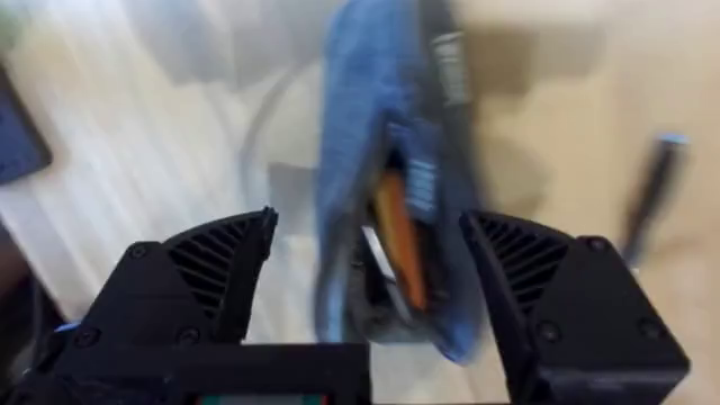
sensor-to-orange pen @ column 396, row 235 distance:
257 millimeters
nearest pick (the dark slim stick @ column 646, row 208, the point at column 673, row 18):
the point at column 673, row 18
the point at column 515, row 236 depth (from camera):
155 millimeters
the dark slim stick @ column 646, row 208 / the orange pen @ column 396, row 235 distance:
178 millimeters
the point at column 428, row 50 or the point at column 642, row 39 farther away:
the point at column 642, row 39
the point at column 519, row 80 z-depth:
263 millimeters
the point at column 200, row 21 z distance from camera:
266 millimeters
